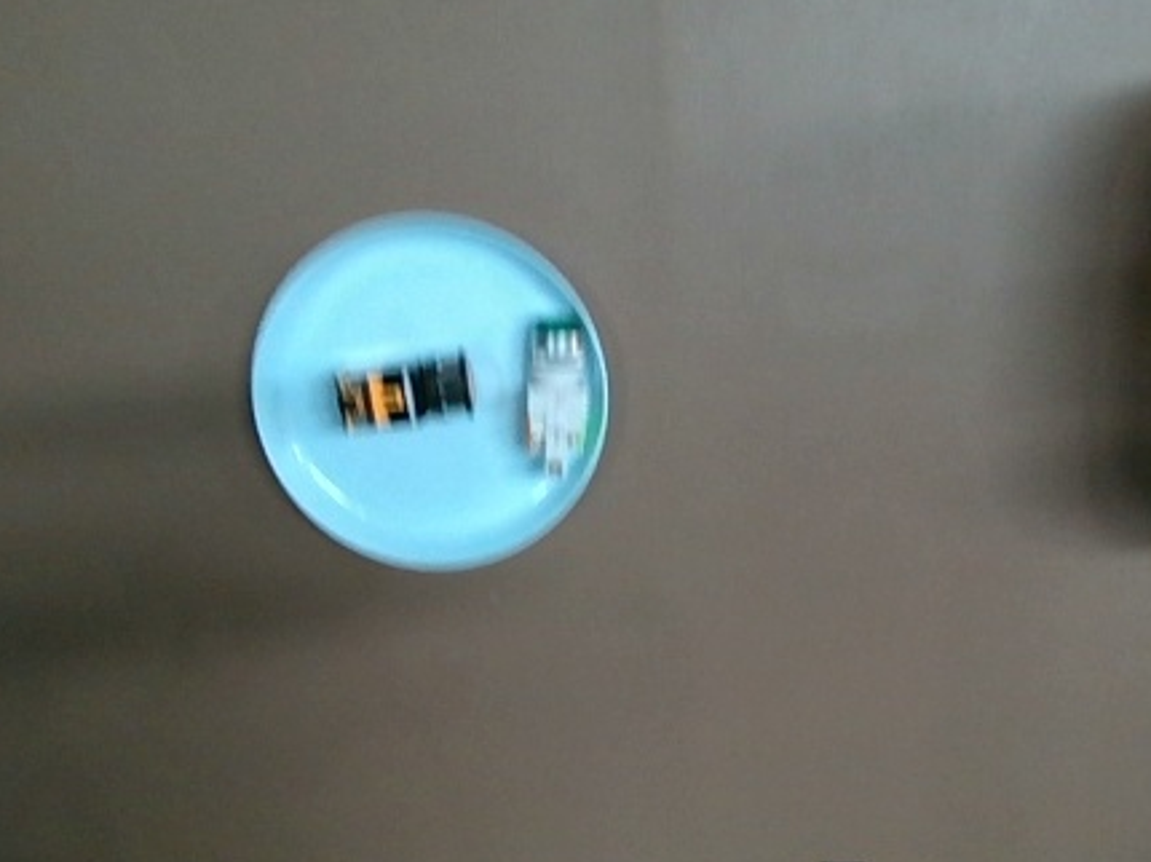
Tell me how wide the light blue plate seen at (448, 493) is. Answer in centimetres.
18.5 centimetres
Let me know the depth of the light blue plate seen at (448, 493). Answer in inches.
22.5 inches
